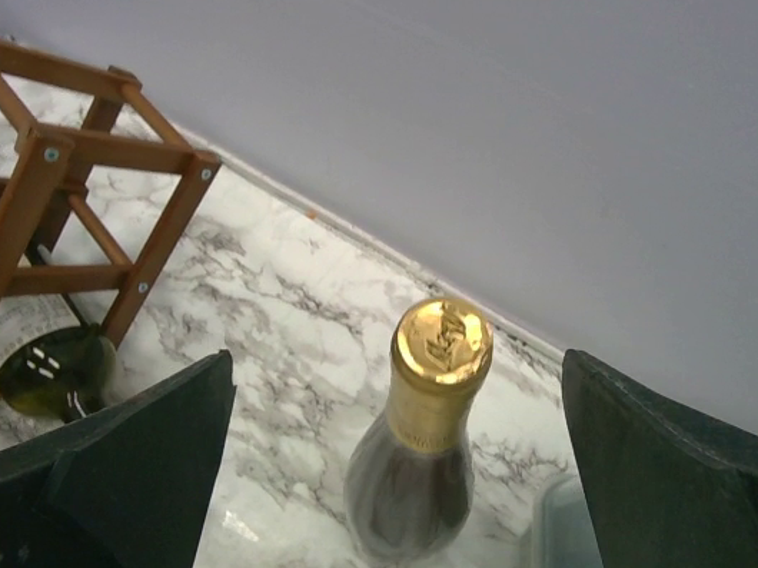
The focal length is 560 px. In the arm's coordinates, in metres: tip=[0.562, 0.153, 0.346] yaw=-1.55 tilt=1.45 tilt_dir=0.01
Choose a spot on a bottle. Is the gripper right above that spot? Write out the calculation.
Bottle: pixel (408, 488)
Where the gripper would land: (392, 394)
Offset right in the picture ≈ 0.010 m
Offset up in the picture ≈ -0.003 m
Picture right, in the arm's axes = (cos(yaw), sin(yaw)) = (cos(-1.55), sin(-1.55)) = (0.021, -1.000)
Picture up, in the arm's axes = (-sin(yaw), cos(yaw)) = (1.000, 0.021)
Move = offset right × picture right + offset up × picture up = 0.010 × (0.021, -1.000) + (-0.003) × (1.000, 0.021) = (-0.003, -0.010) m
Target = tip + move = (0.562, 0.153) + (-0.003, -0.010) = (0.559, 0.143) m
Distance to move = √((-0.003)² + (-0.010)²) = 0.010 m
Lined up (within 0.02 m)? 0.010 < 0.02, so yes
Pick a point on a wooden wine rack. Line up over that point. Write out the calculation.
Wooden wine rack: pixel (36, 201)
Where the gripper would land: (392, 394)
Offset right in the picture ≈ -0.204 m
Offset up in the picture ≈ 0.154 m
Picture right, in the arm's axes = (cos(yaw), sin(yaw)) = (cos(-1.55), sin(-1.55)) = (0.021, -1.000)
Picture up, in the arm's axes = (-sin(yaw), cos(yaw)) = (1.000, 0.021)
Move = offset right × picture right + offset up × picture up = -0.204 × (0.021, -1.000) + 0.154 × (1.000, 0.021) = (0.150, 0.207) m
Target = tip + move = (0.562, 0.153) + (0.150, 0.207) = (0.712, 0.360) m
Distance to move = √(0.150² + 0.207²) = 0.256 m
Lined up already (within 0.02 m)? 0.256 ≥ 0.02, so no
